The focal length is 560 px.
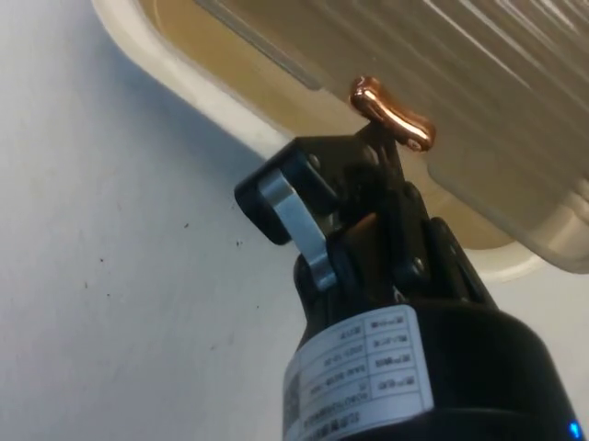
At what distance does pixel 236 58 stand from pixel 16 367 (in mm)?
309

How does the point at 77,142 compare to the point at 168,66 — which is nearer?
the point at 168,66

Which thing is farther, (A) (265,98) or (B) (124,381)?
(B) (124,381)

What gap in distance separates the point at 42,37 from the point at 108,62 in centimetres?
4.9

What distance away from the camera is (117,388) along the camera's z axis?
48.1 cm

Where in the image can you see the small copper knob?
(391,112)

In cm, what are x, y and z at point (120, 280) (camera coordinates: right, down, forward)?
(-14.5, 4.1, 46.2)

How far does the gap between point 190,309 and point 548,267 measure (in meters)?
0.33

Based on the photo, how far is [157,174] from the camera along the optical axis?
449 mm

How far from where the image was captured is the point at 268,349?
0.49 metres

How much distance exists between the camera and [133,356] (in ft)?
1.56

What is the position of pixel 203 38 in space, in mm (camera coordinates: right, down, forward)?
(-71, -147, 431)

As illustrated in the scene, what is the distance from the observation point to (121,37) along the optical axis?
30.0 cm

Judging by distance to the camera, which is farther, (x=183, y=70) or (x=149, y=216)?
(x=149, y=216)

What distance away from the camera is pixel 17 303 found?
1.489 ft

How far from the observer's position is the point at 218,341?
48.6 centimetres

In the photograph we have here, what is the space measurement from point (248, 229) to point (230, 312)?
7.5 cm

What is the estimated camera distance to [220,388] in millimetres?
495
